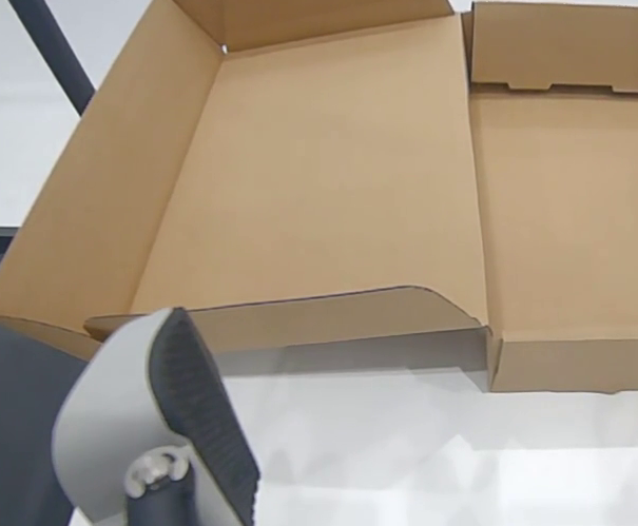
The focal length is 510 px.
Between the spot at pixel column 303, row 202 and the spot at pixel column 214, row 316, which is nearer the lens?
the spot at pixel column 214, row 316
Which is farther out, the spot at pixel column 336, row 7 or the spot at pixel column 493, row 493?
the spot at pixel column 336, row 7
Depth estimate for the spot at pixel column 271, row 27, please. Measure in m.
0.438 meters
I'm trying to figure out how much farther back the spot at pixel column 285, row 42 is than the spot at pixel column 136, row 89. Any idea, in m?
0.060 meters
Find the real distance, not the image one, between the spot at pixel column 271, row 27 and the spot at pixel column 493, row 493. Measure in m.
0.386 meters
